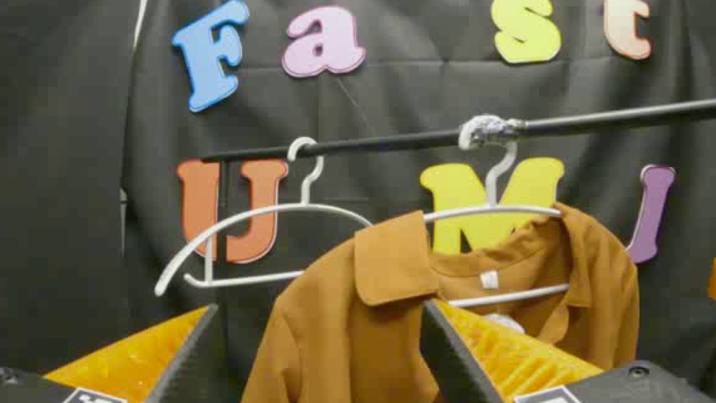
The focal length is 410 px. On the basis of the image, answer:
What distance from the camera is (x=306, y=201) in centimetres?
47.6

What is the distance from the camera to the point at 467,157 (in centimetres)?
84.7

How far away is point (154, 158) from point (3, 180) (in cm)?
43.0

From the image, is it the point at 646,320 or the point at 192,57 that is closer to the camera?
the point at 646,320

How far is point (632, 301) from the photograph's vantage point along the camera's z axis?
1.095 feet

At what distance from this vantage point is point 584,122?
278 millimetres

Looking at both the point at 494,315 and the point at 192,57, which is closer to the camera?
the point at 494,315

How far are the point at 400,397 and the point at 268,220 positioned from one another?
2.278 ft

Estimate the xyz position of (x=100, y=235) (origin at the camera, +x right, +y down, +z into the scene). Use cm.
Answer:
(-66.1, 12.9, 89.4)

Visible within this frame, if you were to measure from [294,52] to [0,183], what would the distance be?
83.6 cm

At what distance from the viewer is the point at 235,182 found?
0.957 metres

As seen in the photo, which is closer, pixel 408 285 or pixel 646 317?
pixel 408 285

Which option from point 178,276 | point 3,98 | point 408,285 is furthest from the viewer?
point 178,276

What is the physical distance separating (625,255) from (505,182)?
0.507m

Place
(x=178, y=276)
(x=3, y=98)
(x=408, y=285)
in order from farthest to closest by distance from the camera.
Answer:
(x=178, y=276)
(x=3, y=98)
(x=408, y=285)

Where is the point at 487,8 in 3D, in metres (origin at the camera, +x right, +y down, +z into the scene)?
(0.335, -0.530, 0.855)

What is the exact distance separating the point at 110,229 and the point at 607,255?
106.6cm

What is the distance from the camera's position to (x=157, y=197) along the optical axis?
0.977 meters

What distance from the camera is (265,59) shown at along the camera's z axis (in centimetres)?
97.2

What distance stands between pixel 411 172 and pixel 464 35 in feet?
1.329

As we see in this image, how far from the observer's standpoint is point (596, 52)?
2.560 feet

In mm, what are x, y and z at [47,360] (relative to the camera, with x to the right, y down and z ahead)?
(-742, 502, 703)

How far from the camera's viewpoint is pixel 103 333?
863 mm
